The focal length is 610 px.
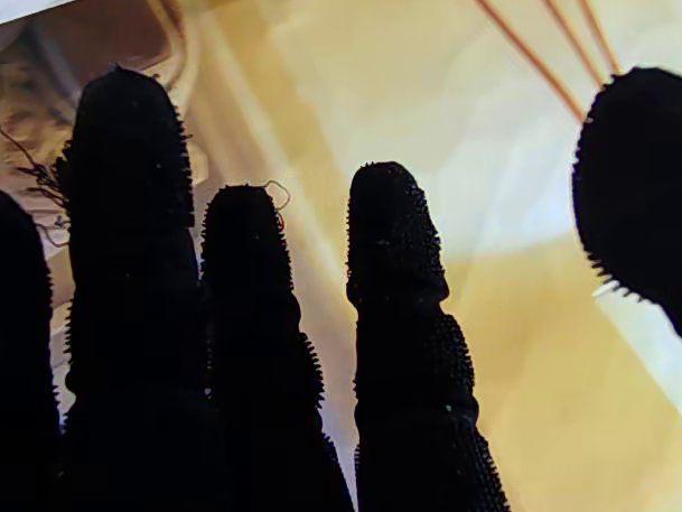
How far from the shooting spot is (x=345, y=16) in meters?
0.550

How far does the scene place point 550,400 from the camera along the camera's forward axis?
56.2 cm

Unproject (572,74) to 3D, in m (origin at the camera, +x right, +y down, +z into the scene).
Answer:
(0.225, -0.179, 0.615)

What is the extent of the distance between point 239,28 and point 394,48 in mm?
145

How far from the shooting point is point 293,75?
525 millimetres

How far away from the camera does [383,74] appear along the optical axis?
554 millimetres

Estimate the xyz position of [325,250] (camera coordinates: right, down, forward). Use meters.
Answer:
(-0.015, -0.006, 0.511)

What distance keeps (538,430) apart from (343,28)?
0.393m

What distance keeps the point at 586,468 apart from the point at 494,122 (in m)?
0.317

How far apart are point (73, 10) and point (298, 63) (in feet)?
0.630

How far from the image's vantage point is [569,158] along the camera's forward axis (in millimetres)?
601

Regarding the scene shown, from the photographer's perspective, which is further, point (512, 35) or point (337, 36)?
point (512, 35)

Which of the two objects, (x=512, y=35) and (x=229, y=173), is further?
(x=512, y=35)

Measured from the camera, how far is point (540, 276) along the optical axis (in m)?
0.576

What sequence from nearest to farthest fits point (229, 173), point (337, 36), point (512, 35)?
1. point (229, 173)
2. point (337, 36)
3. point (512, 35)

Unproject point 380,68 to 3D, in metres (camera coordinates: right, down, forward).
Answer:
(0.034, -0.171, 0.554)

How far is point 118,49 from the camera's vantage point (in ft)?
1.570

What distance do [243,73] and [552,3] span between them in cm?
33.0

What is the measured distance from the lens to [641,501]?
580 mm

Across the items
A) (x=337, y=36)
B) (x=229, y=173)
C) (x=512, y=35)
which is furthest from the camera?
(x=512, y=35)

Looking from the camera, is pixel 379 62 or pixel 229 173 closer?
pixel 229 173

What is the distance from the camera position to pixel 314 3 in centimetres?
54.0

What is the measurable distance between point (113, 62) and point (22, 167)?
0.112 m
